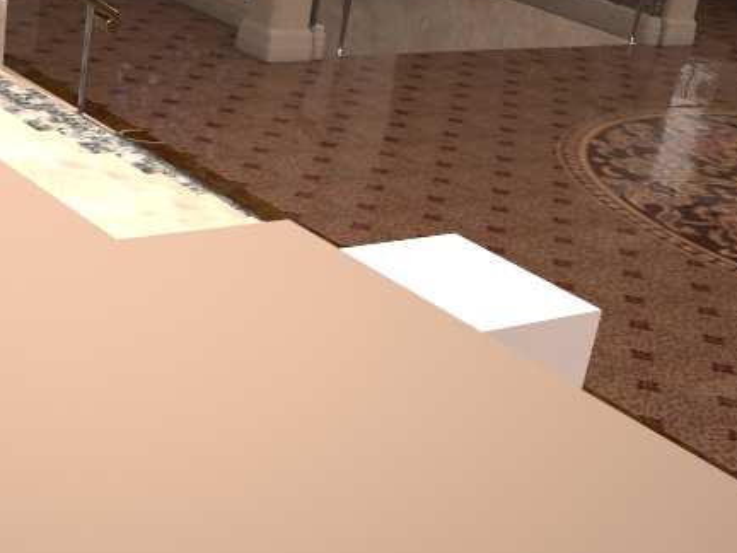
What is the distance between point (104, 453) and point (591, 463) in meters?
1.36

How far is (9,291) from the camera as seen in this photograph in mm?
4642

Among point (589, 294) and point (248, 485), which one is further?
point (589, 294)

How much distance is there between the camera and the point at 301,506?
3.72 m

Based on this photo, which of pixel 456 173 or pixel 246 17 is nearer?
pixel 456 173

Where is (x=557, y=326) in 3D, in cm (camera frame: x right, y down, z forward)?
(69, 19, 568)

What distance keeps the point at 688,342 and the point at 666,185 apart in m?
2.91

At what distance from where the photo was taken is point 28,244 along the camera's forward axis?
5025mm

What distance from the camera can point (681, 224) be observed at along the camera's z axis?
9.85 metres

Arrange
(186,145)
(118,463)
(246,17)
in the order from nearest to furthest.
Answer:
(118,463) → (186,145) → (246,17)

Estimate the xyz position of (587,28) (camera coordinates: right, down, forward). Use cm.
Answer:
(218, -248, 1562)

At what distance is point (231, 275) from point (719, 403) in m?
3.08

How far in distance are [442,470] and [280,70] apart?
8.19 meters

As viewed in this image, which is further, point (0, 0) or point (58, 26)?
point (58, 26)

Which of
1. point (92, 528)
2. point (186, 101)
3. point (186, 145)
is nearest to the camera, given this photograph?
point (92, 528)

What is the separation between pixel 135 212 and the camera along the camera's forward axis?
18.1 feet

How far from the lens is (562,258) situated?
28.9 feet

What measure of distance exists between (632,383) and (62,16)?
22.8 ft

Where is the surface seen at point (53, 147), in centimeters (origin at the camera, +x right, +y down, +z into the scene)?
(-128, -52, 605)

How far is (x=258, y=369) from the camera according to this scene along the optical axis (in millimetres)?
4425

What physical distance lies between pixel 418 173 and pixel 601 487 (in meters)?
5.96

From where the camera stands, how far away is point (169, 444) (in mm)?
3898

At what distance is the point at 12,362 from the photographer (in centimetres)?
418
